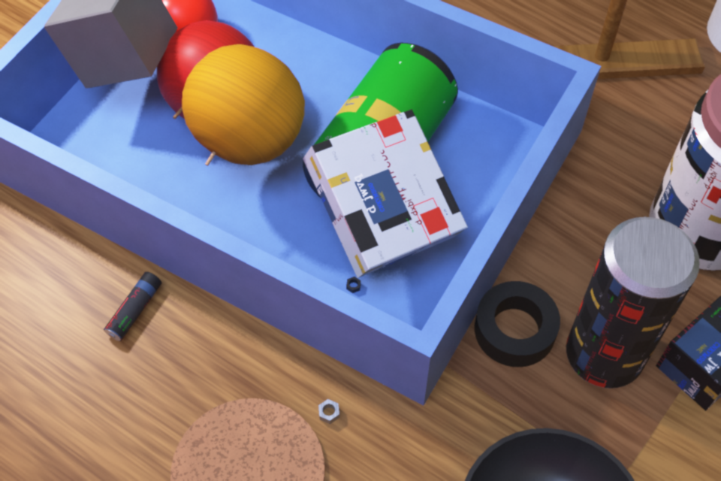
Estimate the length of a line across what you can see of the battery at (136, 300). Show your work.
Actual span: about 5.2 cm
Edges: (110, 337), (154, 275)
Span in pixels = sqrt((154 - 110)^2 + (337 - 275)^2) = 76 px
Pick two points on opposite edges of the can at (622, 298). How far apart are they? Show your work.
Actual span: about 5.1 cm
Edges: (590, 280), (668, 325)
Span in pixels = sqrt((668 - 590)^2 + (325 - 280)^2) = 90 px
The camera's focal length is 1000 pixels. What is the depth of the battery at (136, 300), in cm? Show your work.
Depth = focal length * actual span / span in pixels = 1000 * 5.2 / 76 = 68.4 cm
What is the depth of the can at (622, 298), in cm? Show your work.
Depth = focal length * actual span / span in pixels = 1000 * 5.1 / 90 = 56.7 cm
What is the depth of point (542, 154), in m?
0.67
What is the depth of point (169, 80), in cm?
72.1
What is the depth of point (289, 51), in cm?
81.3
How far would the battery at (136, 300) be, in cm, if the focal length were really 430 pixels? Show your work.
Depth = focal length * actual span / span in pixels = 430 * 5.2 / 76 = 29.4 cm
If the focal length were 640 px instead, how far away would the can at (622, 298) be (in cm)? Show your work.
Depth = focal length * actual span / span in pixels = 640 * 5.1 / 90 = 36.3 cm
